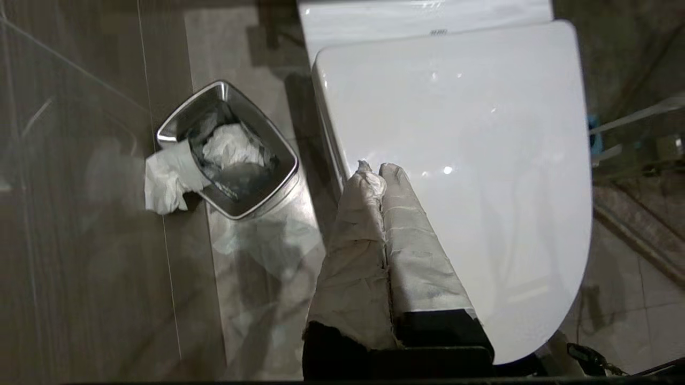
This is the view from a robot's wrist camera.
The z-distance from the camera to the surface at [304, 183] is 93 centimetres.
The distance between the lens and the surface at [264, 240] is 91 centimetres.
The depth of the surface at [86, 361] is 36 centimetres.
